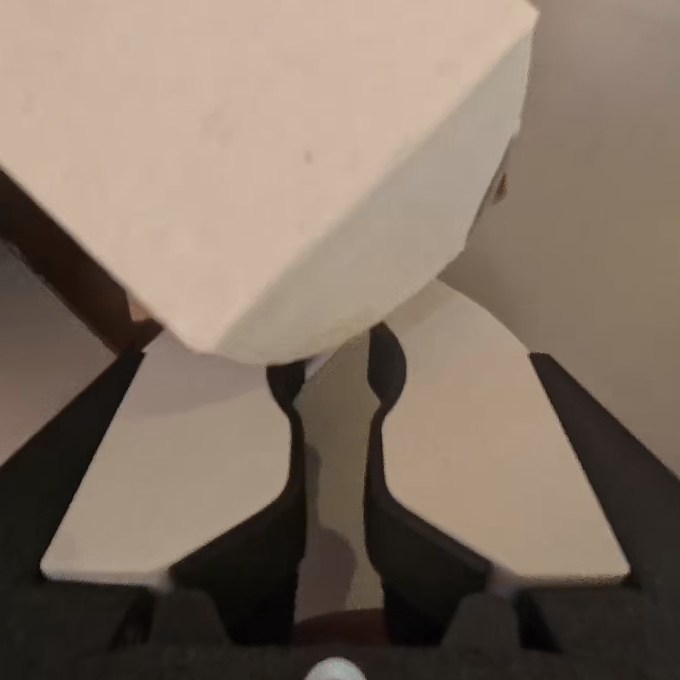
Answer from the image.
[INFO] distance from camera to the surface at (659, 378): 21.3 centimeters.
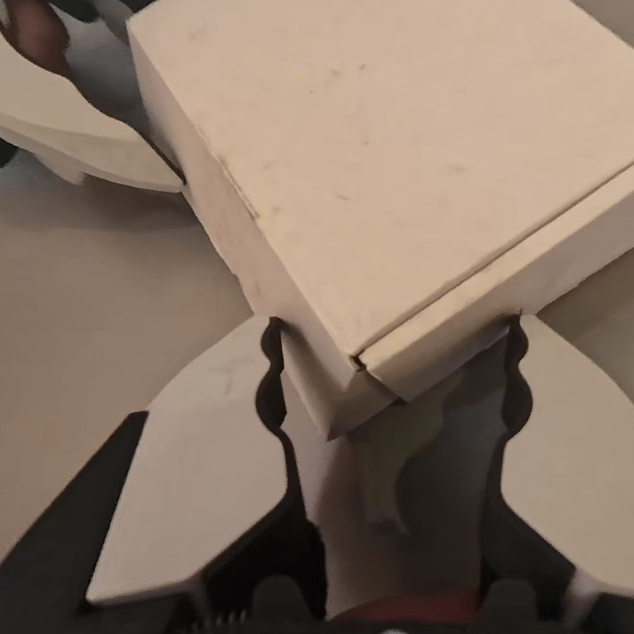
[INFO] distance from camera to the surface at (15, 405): 21.2 centimeters.
